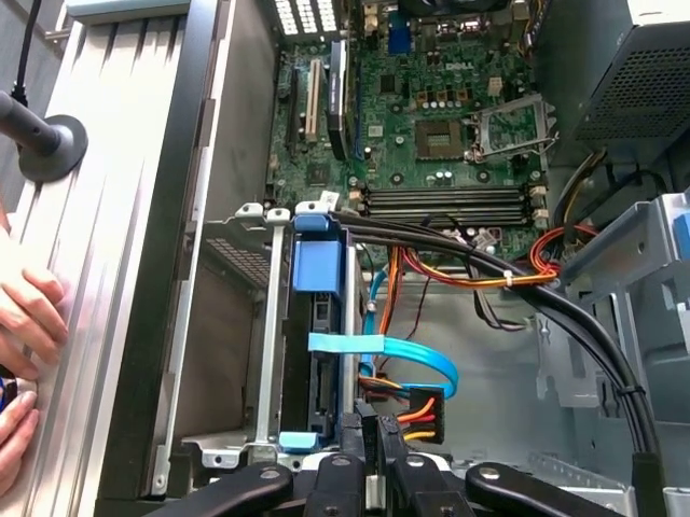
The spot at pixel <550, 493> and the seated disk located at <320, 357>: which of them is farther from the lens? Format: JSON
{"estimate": "seated disk located at <320, 357>"}
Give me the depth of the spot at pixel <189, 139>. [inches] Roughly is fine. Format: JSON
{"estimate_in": 9}
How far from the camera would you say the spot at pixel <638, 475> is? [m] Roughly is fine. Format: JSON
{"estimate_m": 0.16}
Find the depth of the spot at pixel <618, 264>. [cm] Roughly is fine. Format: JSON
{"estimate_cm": 24}
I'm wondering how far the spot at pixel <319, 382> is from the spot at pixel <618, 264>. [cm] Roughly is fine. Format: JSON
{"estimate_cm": 18}
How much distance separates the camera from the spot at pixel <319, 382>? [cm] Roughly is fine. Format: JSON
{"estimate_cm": 20}
